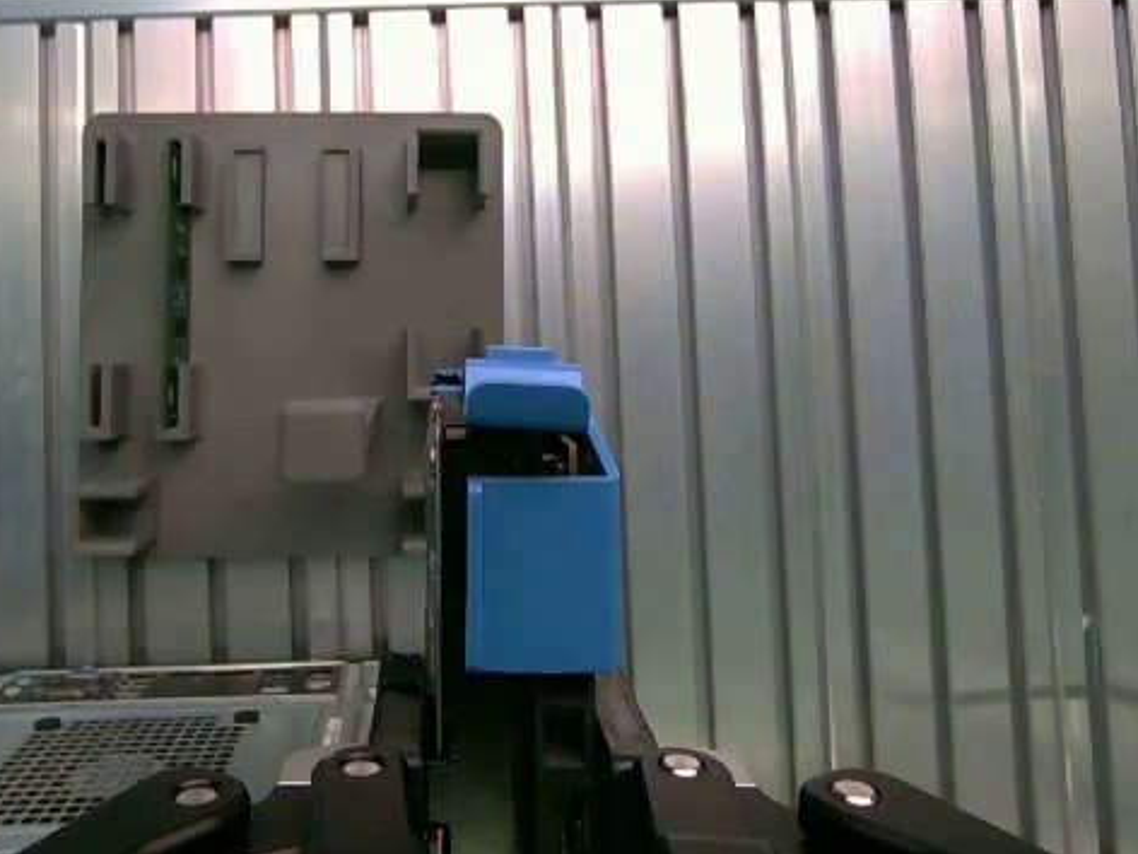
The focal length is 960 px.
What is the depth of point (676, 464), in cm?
47.7
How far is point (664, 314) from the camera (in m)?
0.480
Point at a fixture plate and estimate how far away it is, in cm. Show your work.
Location: (288, 329)
Endpoints: (290, 114), (290, 556)
Size in the image = 556 - 114 = 442 px
True size ≈ 21.5 cm
Distance = focal length × true size / size in the image = 960 × 21.5 / 442 = 46.7 cm
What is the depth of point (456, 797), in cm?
12.5
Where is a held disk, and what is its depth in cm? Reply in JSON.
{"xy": [538, 534], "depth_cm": 12.1}
